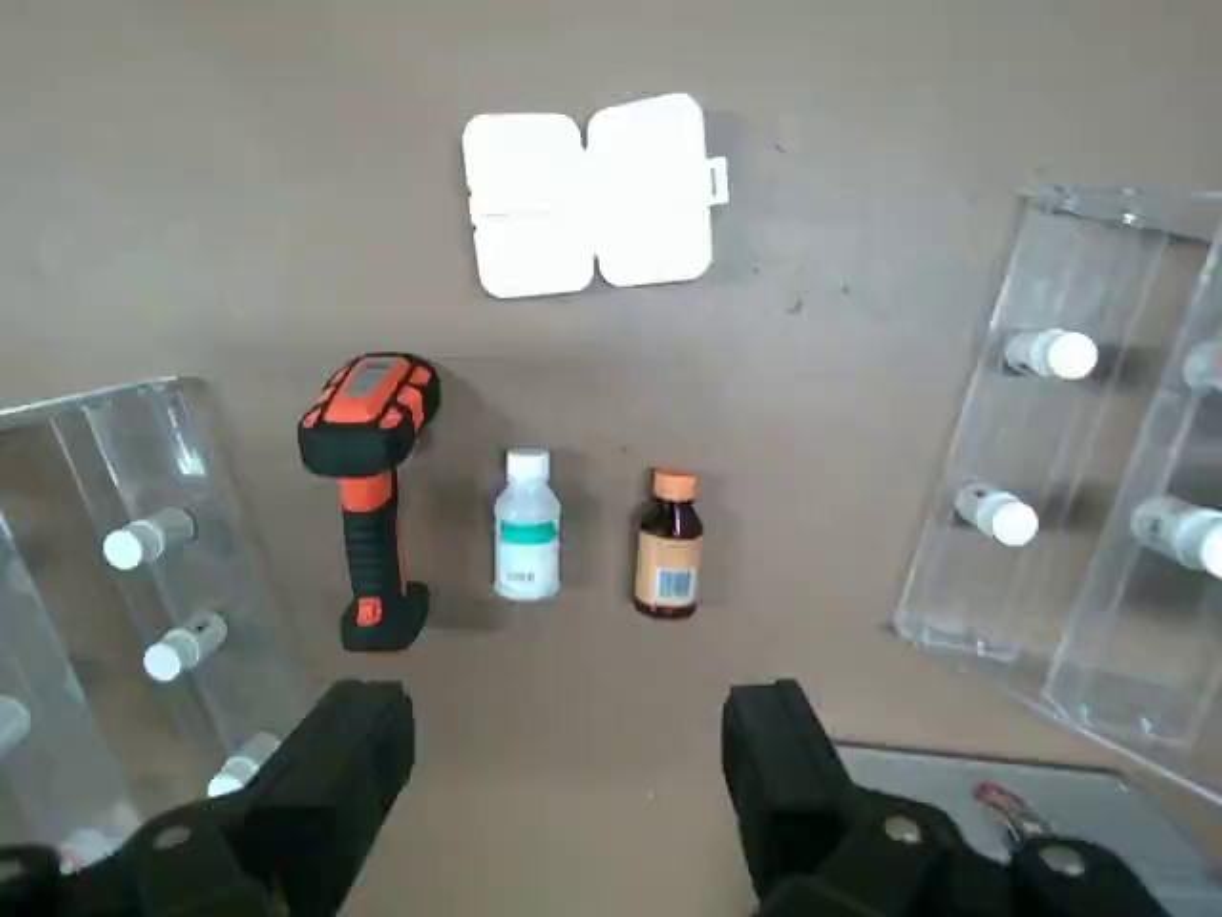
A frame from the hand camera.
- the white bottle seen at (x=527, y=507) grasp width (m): 0.042
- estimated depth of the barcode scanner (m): 0.432
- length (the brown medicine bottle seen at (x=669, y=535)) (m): 0.100
